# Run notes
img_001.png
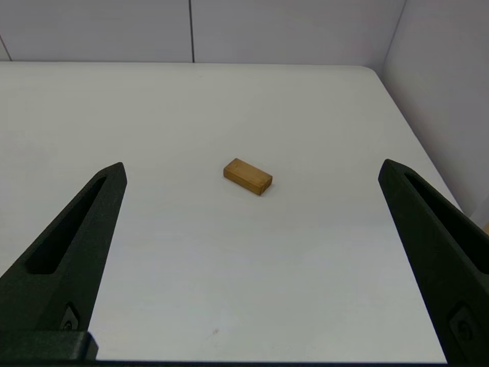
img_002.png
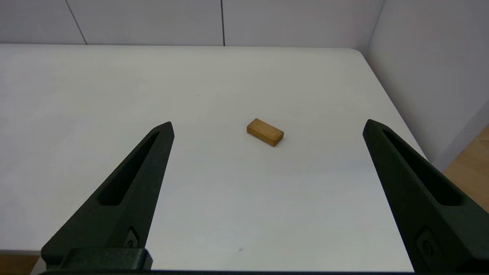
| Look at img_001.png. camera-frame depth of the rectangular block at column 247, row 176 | 425 mm |
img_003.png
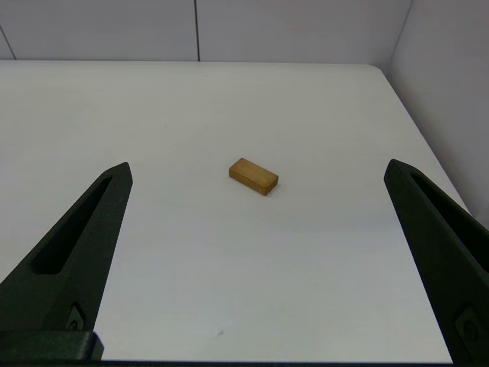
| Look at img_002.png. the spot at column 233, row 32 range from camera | 686 mm |
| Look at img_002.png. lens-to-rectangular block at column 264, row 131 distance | 424 mm |
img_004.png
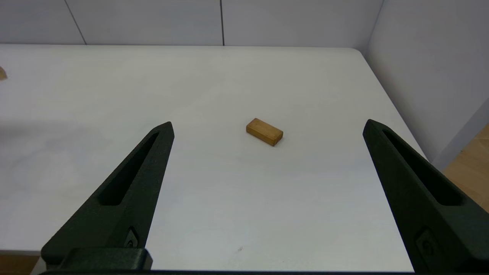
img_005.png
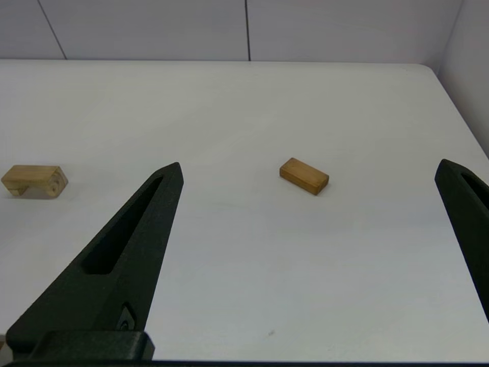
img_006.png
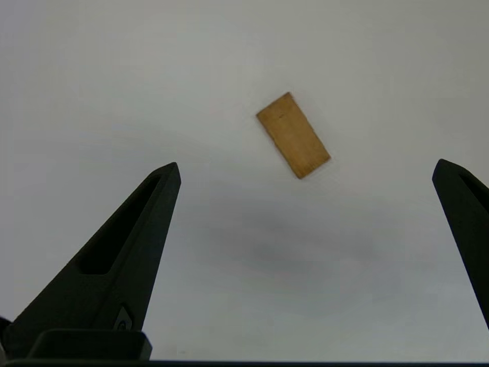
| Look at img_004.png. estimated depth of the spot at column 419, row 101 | 481 mm |
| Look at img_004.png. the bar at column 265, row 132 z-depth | 424 mm |
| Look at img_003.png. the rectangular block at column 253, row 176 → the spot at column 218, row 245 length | 105 mm |
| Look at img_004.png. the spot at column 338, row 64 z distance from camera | 648 mm |
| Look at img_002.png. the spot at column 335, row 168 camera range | 390 mm |
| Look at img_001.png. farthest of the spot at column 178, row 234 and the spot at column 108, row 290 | the spot at column 178, row 234 |
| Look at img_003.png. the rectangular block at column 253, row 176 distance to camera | 425 mm |
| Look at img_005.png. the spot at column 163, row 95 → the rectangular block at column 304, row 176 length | 353 mm |
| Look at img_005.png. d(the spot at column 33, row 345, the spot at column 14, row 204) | 455 mm |
